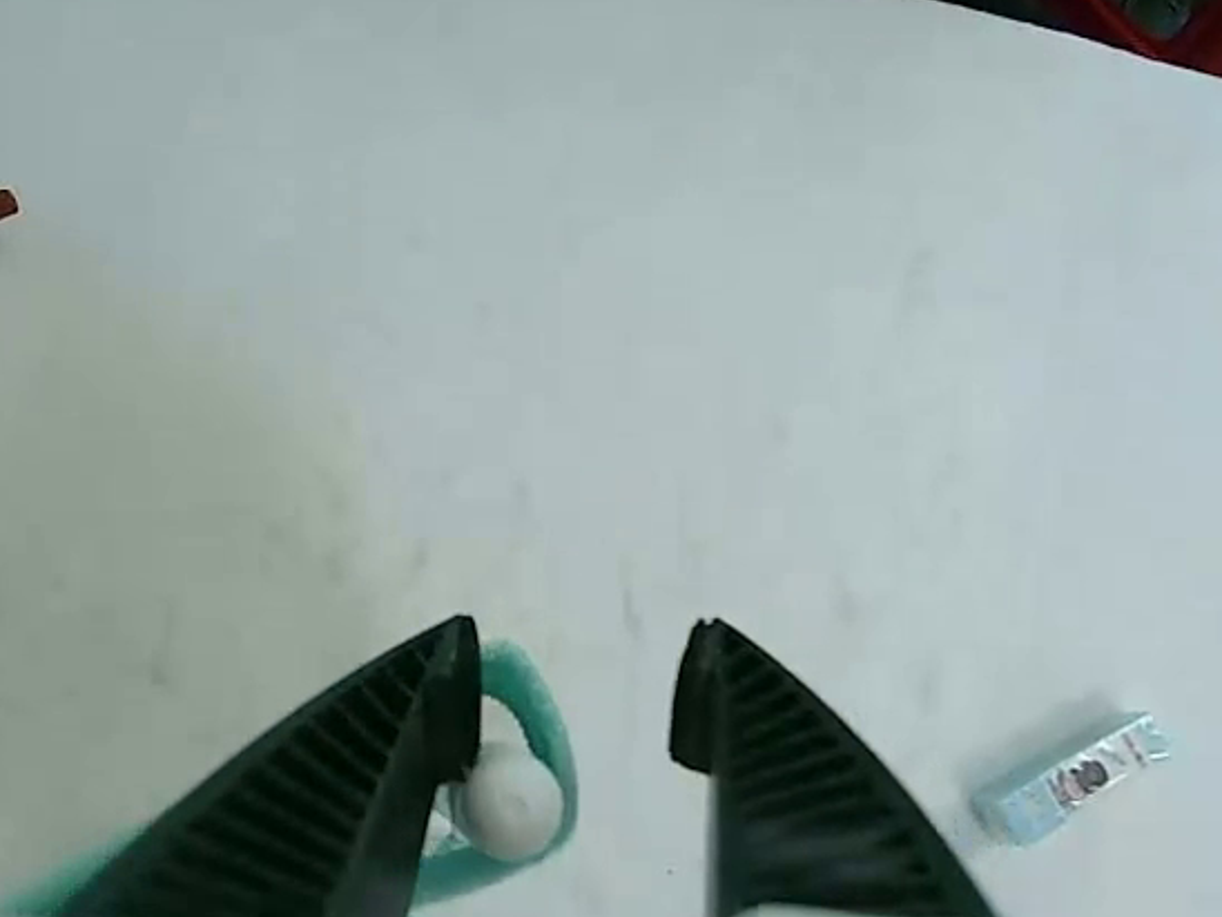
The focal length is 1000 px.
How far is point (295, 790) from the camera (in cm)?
10.2
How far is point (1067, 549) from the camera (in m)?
0.35
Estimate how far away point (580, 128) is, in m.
0.38
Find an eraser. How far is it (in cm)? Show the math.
Position in the image: (1067, 777)
Edge pixels: (982, 827), (1161, 732)
Span in the image = sqrt((1161 - 982)^2 + (827 - 732)^2) = 203 px
Actual span: about 6.9 cm
Distance from the camera = focal length * actual span / span in the image = 1000 * 6.9 / 203 = 34.0 cm
